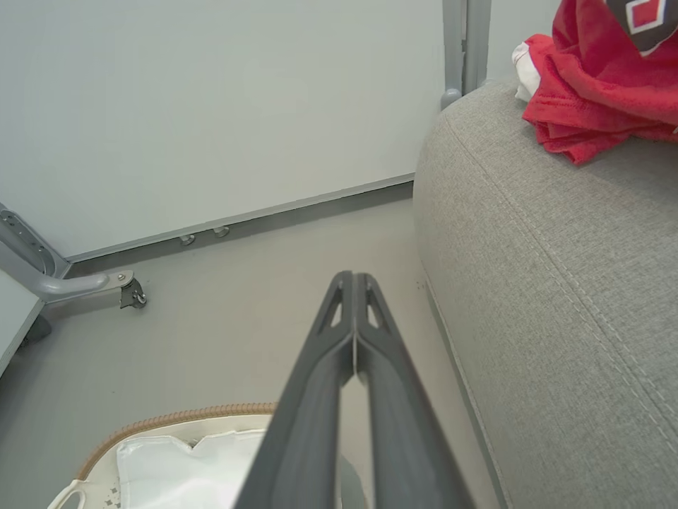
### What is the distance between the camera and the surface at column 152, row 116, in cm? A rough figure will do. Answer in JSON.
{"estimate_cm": 63}

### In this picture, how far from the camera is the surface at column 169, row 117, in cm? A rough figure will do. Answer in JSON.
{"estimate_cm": 63}

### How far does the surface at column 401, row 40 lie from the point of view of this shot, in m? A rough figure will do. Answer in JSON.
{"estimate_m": 0.58}

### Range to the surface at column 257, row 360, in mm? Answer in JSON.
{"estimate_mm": 606}

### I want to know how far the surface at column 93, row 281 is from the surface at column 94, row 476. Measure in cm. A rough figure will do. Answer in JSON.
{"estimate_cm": 47}

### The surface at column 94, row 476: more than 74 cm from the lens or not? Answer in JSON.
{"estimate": false}

